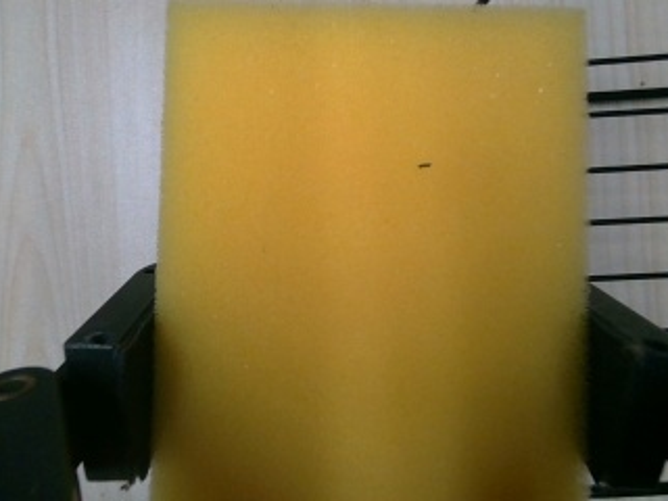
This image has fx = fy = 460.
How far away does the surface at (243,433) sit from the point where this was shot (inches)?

2.6 in

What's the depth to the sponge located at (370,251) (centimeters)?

6.8 cm

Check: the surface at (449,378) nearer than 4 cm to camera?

No

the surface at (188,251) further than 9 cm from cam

No

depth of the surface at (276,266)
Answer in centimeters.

6.8 cm

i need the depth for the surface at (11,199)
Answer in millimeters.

180 mm

